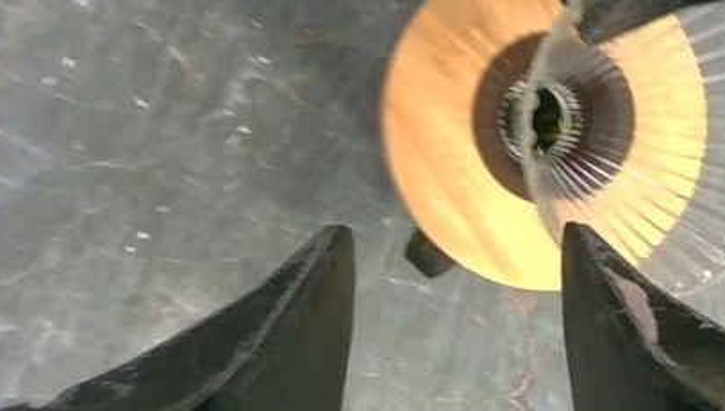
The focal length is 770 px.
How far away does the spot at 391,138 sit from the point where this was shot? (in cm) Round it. 25
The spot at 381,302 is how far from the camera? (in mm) 357
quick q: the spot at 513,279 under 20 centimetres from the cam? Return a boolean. False
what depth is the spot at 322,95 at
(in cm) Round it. 35
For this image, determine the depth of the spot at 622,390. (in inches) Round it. 3
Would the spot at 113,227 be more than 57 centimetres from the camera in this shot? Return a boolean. False
